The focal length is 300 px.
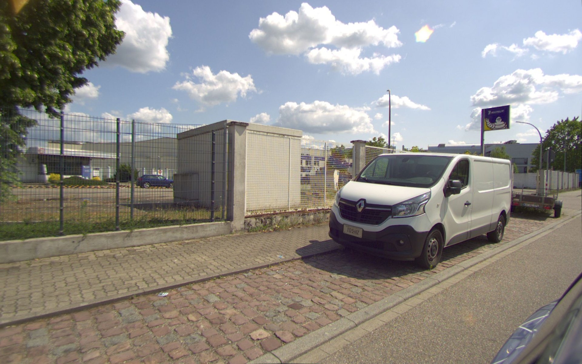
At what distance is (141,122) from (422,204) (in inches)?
224

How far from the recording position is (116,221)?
6.55 m

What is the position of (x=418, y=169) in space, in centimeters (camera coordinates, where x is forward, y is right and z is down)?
(664, 290, -20)

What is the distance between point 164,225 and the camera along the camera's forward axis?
5.92 meters

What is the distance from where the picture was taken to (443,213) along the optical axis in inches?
196

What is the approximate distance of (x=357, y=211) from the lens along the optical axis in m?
5.15

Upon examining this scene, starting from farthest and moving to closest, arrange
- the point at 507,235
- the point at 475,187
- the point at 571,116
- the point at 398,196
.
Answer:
the point at 571,116, the point at 507,235, the point at 475,187, the point at 398,196

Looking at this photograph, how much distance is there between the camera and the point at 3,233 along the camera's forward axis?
15.2 feet

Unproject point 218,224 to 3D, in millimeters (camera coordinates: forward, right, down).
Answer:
(6335, -1449, 931)

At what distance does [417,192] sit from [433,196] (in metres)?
0.24

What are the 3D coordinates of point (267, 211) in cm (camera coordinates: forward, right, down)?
(828, -54, 88)

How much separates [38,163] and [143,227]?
39.9 m

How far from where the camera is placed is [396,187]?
16.9 feet

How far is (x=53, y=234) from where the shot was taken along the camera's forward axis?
5026 mm

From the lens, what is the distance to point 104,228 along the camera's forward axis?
5170mm

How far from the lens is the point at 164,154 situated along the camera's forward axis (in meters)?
6.43

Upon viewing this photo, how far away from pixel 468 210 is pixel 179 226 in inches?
218

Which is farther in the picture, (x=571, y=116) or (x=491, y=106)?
(x=571, y=116)

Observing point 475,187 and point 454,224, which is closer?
point 454,224

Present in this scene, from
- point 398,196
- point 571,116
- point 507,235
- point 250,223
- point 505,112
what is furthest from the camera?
point 571,116

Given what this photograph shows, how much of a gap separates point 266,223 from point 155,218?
2589mm

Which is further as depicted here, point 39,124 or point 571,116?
point 571,116

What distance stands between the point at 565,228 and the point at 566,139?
202ft
